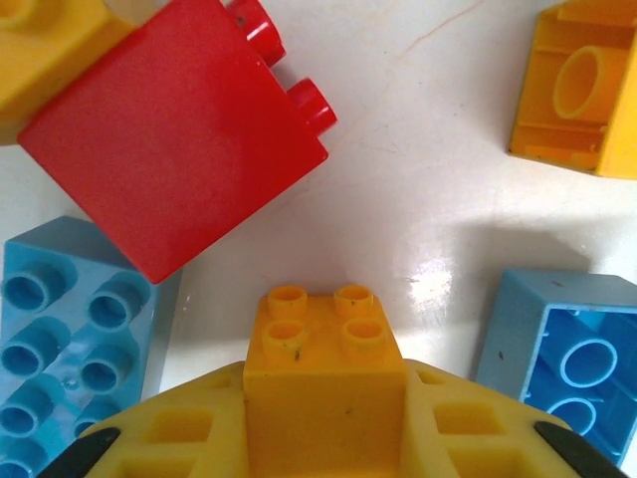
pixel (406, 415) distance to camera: 6.7 cm
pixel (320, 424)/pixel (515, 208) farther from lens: pixel (515, 208)
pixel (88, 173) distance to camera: 6.2 cm
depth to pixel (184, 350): 10.8 cm
